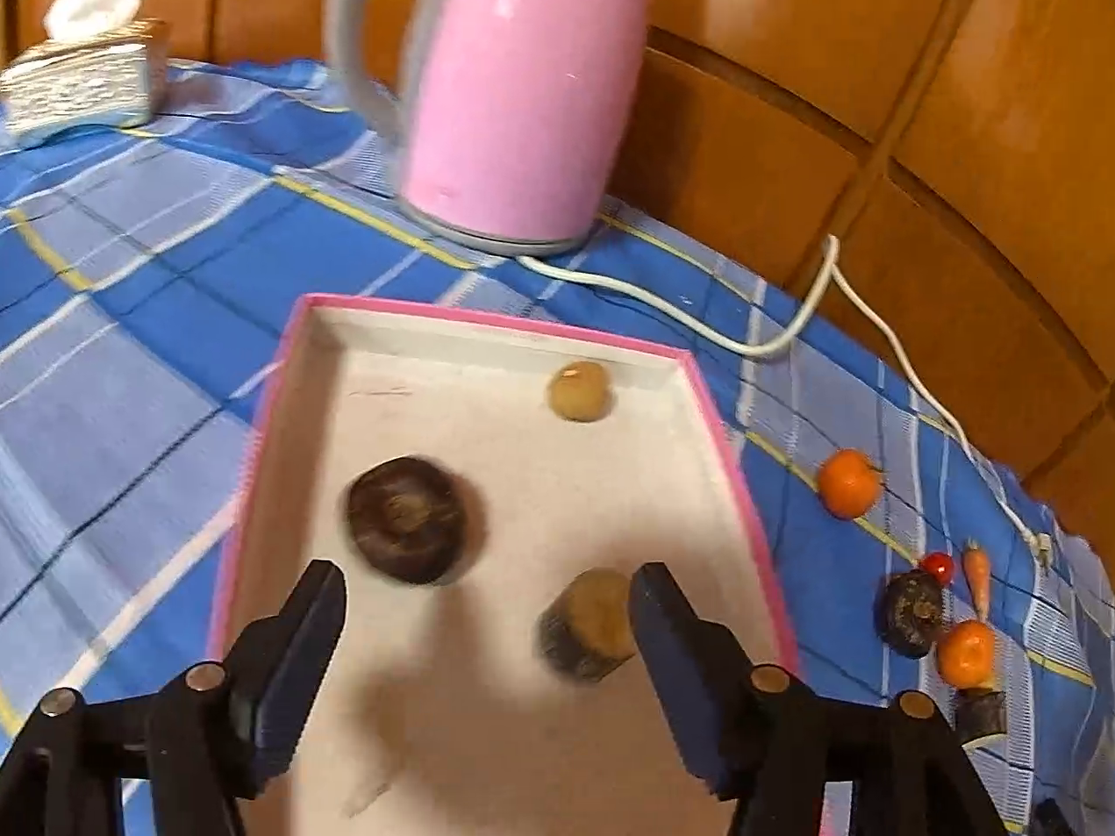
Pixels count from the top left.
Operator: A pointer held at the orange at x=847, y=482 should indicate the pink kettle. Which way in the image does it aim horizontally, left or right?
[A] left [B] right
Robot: [A] left
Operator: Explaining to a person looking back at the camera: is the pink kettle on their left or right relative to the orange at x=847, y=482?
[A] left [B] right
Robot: [B] right
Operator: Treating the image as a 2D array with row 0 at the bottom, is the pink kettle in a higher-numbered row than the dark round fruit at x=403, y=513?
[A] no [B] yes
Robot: [B] yes
